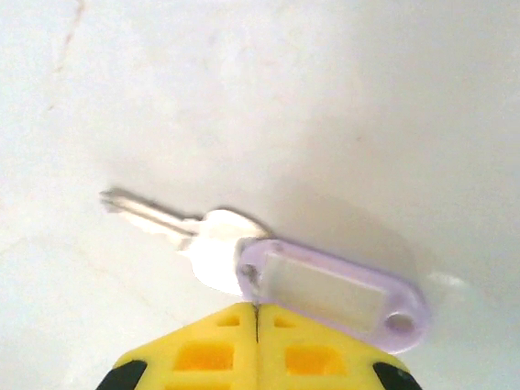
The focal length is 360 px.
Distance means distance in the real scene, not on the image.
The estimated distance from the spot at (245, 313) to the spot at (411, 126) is five centimetres.
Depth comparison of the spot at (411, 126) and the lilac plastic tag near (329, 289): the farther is the lilac plastic tag near (329, 289).
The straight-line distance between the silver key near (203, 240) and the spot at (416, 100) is six centimetres.
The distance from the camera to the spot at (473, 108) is seven centimetres.
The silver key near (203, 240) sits ten centimetres from the camera.
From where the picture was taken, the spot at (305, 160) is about eight centimetres away.
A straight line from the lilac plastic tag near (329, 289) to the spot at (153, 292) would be six centimetres long.
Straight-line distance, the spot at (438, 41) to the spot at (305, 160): three centimetres.
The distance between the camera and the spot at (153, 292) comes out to twelve centimetres.
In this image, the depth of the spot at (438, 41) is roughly seven centimetres.
